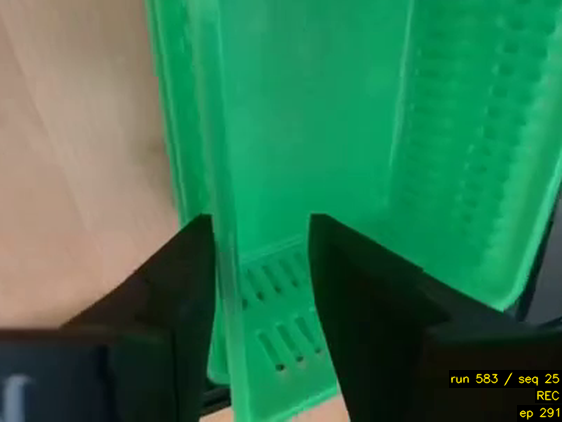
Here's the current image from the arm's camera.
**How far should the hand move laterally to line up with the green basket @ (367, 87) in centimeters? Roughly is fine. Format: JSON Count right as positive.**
{"right_cm": 6}

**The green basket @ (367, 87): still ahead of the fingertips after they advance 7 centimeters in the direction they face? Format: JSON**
{"result": true}

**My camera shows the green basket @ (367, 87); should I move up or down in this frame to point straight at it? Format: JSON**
{"result": "up"}

